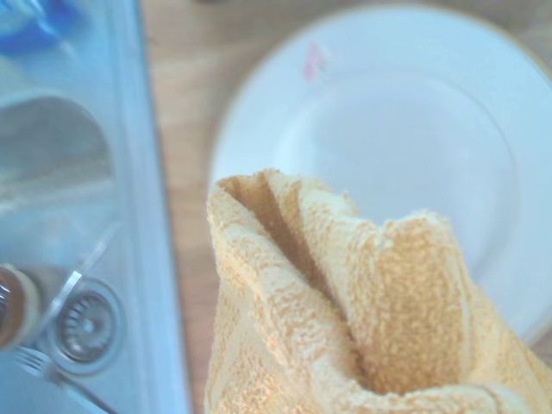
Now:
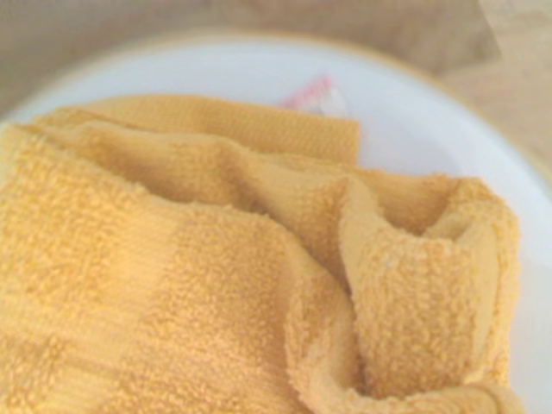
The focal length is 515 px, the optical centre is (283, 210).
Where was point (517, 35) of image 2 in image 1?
out of view
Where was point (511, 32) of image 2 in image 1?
out of view
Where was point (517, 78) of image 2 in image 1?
out of view
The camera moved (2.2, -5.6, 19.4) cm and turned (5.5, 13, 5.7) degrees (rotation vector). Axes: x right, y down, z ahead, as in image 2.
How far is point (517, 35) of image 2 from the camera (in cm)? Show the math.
Match in image 1: out of view, so can't triangulate
Depth by eye: about 20.4 cm
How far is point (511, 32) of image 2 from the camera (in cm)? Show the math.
Match in image 1: out of view, so can't triangulate
Depth by eye: about 20.4 cm
